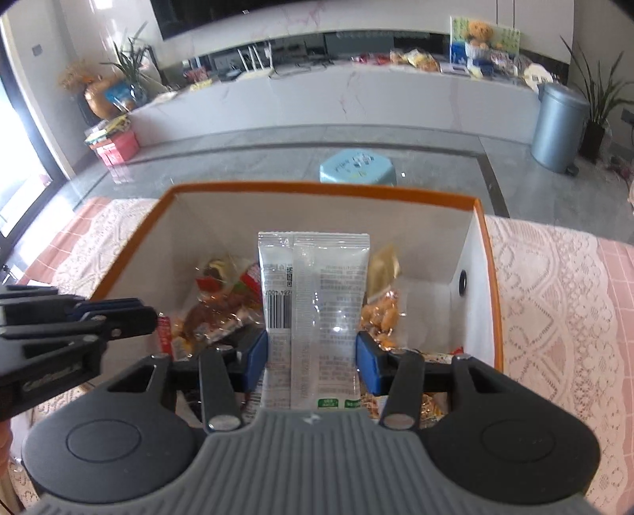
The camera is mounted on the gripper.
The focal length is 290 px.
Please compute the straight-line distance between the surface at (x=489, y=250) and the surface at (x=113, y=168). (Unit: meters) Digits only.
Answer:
2.31
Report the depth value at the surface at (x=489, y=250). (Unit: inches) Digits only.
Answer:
6
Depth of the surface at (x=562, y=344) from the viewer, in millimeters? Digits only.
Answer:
201
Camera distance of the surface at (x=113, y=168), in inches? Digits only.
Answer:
67
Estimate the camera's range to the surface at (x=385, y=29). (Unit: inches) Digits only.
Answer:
44
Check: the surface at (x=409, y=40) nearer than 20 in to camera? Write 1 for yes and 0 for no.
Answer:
0
